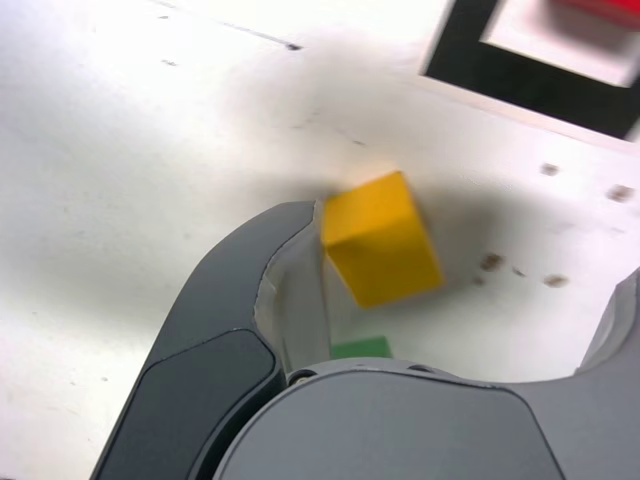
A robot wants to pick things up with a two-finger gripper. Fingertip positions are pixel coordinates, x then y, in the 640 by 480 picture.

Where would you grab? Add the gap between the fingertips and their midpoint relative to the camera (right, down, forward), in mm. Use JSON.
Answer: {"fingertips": [[323, 250], [443, 207]], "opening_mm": 62, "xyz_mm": [31, -5, 190]}

